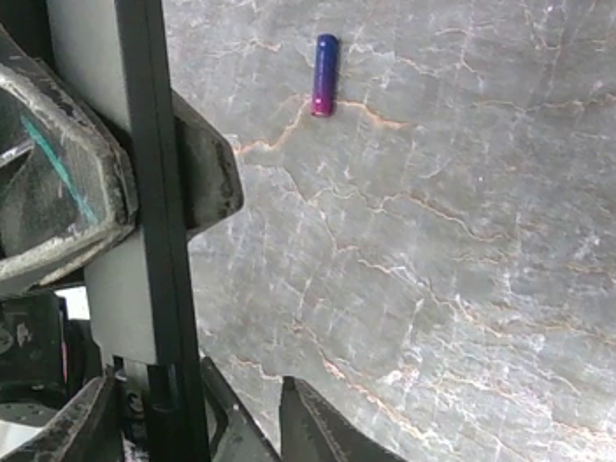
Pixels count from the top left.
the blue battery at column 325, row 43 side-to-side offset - right 6.9 cm
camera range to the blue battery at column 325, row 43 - 36.5 cm
